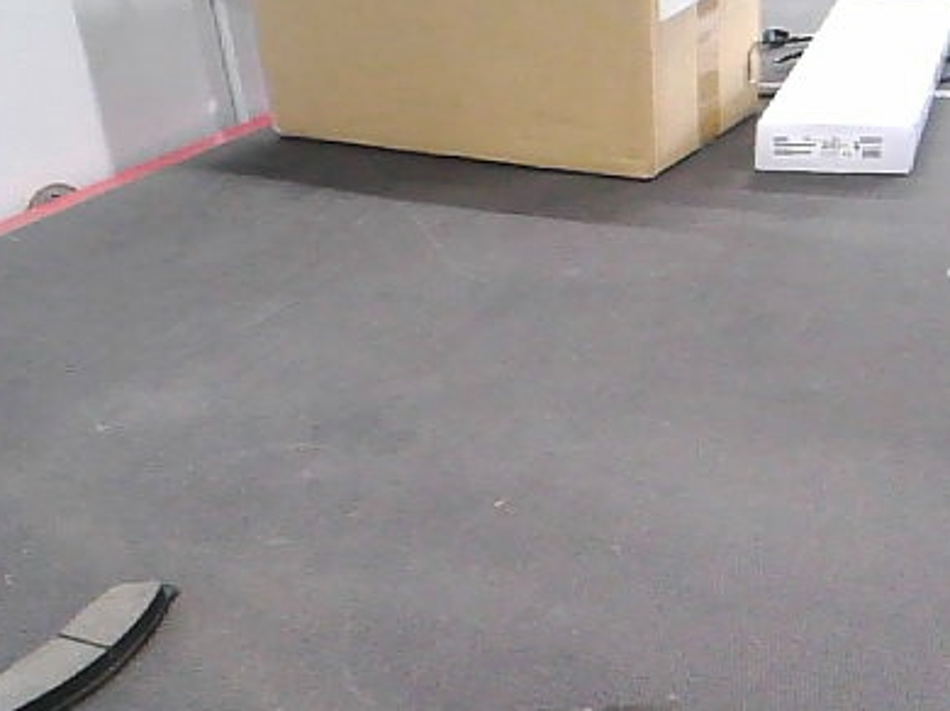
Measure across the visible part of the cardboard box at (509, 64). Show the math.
Real size ≈ 49.4 cm
Edge pixels: (264, 64), (749, 64)
Apparent size = 749 - 264 = 485 px
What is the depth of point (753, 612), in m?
0.550
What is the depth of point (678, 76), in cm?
109.1
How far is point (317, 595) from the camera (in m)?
0.581
